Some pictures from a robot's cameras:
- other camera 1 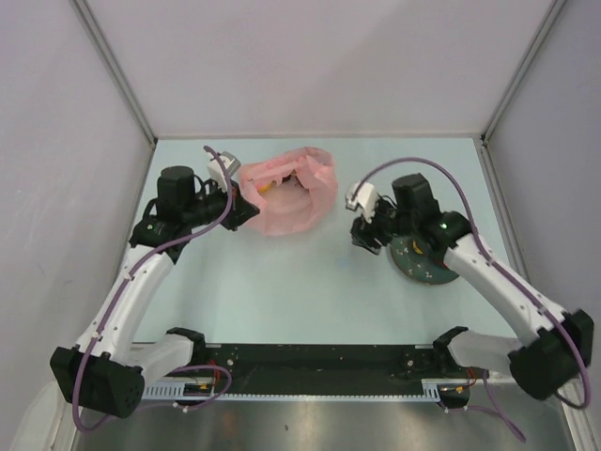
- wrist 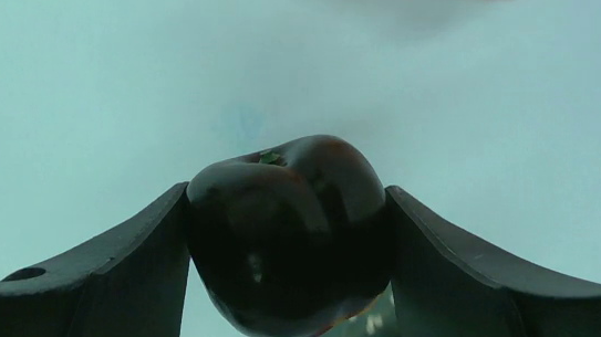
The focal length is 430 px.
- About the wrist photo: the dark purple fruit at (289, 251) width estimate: 5.7 cm.
